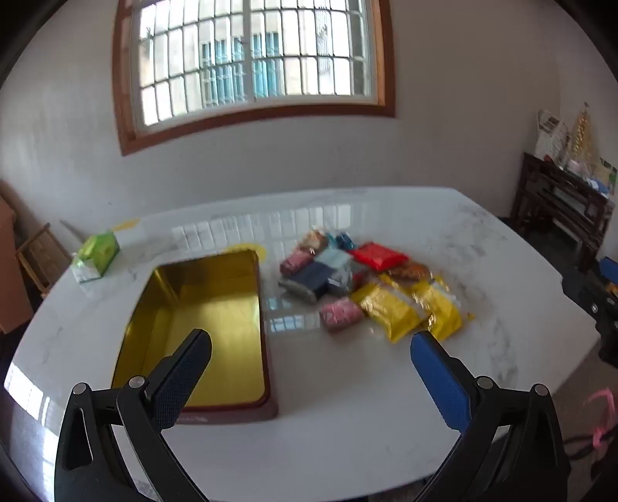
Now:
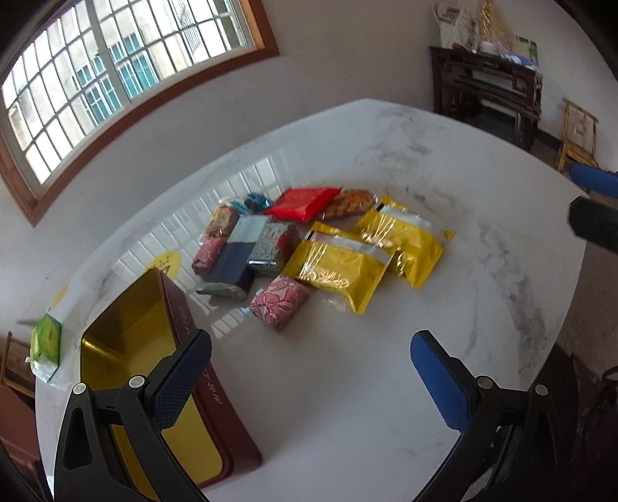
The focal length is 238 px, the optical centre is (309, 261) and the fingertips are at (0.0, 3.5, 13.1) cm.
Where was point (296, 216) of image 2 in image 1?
[371, 264]
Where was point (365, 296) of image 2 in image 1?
[400, 333]
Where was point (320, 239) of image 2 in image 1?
[384, 286]
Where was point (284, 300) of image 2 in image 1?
[346, 314]
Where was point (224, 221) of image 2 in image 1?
[315, 243]
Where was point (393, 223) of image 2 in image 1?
[435, 294]
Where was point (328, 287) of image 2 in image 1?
[378, 318]
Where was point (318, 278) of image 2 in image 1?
[373, 310]
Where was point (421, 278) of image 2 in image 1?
[441, 337]
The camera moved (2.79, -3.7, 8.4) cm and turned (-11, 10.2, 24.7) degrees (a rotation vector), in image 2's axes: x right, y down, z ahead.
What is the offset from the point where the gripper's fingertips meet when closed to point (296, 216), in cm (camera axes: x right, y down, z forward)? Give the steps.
Match in image 1: (371, 264)
Lens distortion: too large to triangulate
Depth by eye ≈ 26.2 cm
Right of the camera = (x - centre x) × depth / focal length = (296 - 309) × 26.2 / 238 = -1.4 cm
Down from the camera = (y - centre y) × depth / focal length = (216 - 261) × 26.2 / 238 = -5.0 cm
From the fingertips = (right, down, depth) - fingertips = (-1.4, -5.0, 26.2) - (0.0, 3.5, 13.1) = (-1.4, -8.5, 13.1) cm
If I closed now, would that point be between the fingertips? no
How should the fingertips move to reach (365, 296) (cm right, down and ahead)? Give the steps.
Match in image 1: (400, 333)
Lens distortion: small
Without the rotation = (400, 333) rotated by (11, -10.2, -24.7) degrees = (364, 252)
Parallax in y = 252 - 296 = -44 px
Pixels from centre = 252 - 261 = -9 px
Depth = (focal length × move down - pixels from centre × move ahead) / parallax = (238 × (-3.7) - (-9) × 8.4) / (-44) = (-880.6 - (-75.6)) / (-44) = -805 / (-44) = 18.3 cm
Right of the camera = (x - centre x) × depth / focal length = (365 - 309) × 18.3 / 238 = 4.3 cm
Down from the camera = (y - centre y) × depth / focal length = (296 - 261) × 18.3 / 238 = 2.7 cm
From the fingertips = (right, down, depth) - fingertips = (4.3, 2.7, 18.3) - (0.0, 3.5, 13.1) = (4.3, -0.8, 5.2) cm
If I closed now, would that point be between the fingertips? no
